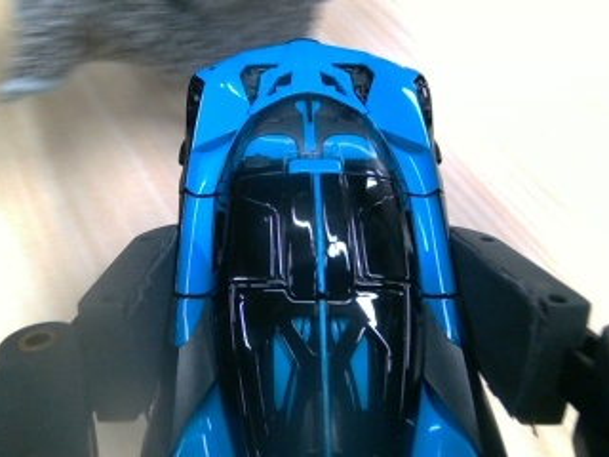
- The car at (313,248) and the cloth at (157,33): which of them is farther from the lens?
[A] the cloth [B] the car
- A
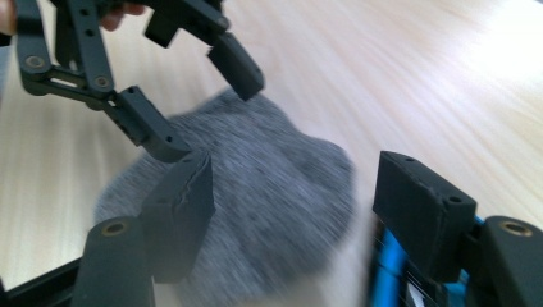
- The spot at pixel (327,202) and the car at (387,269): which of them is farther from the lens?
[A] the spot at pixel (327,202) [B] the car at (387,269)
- A
